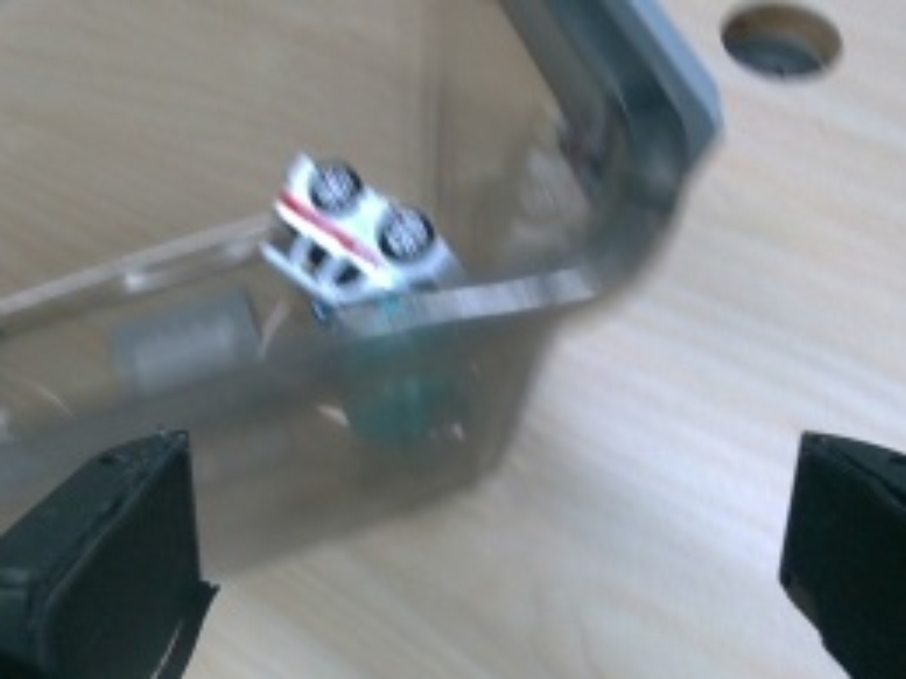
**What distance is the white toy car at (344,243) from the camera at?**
23.2 cm

